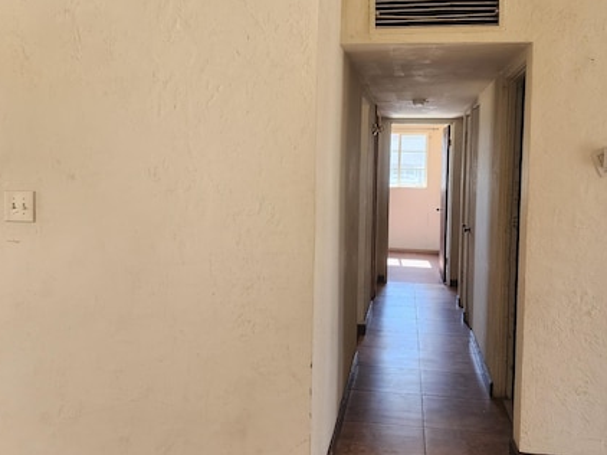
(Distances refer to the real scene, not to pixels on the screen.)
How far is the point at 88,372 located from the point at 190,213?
738 mm

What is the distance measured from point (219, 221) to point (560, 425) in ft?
5.99

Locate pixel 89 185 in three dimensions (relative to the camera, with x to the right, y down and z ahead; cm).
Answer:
(-81, -16, 215)

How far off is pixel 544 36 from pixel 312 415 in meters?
1.87

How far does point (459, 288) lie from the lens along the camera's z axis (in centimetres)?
581

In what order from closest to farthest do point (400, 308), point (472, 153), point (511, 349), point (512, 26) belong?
point (512, 26)
point (511, 349)
point (472, 153)
point (400, 308)

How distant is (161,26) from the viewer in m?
2.05

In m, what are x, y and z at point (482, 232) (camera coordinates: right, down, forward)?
(1.29, 0.03, 4.07)

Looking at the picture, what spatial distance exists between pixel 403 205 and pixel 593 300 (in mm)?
6850

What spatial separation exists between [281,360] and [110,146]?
102cm

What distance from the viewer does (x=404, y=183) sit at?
937 cm

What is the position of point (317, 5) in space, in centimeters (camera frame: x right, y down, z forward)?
(5, -78, 195)

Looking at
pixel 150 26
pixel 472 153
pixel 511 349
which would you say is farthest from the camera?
pixel 472 153

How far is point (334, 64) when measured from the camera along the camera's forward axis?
242 cm

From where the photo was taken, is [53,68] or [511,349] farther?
[511,349]

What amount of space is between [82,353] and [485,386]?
2.54 metres

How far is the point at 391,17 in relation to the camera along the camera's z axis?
99.0 inches

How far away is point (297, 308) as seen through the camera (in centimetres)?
205

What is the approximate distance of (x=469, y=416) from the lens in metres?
3.24

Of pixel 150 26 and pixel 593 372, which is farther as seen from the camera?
pixel 593 372

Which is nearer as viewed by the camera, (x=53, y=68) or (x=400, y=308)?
(x=53, y=68)

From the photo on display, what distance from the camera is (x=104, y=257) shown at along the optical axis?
216 centimetres

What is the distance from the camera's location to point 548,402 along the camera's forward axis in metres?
2.60
